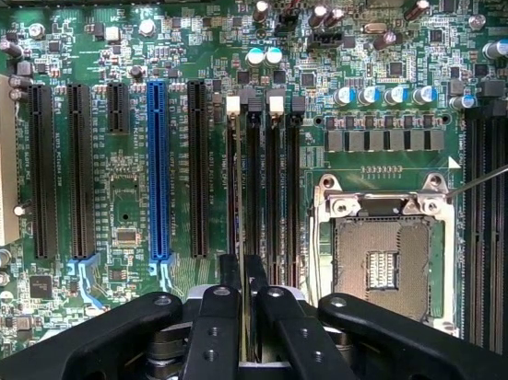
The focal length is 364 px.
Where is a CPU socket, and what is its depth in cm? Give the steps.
Position in the image: (383, 261)
Edge pixels: (310, 254), (455, 253)
Size in pixels = sqrt((455 - 310)^2 + (254 - 253)^2) = 145 px
True size ≈ 7.8 cm
Depth = focal length * true size / size in pixels = 364 * 7.8 / 145 = 19.6 cm
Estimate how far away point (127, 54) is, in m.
0.19
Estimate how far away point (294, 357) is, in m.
0.07
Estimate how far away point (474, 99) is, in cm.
18.1
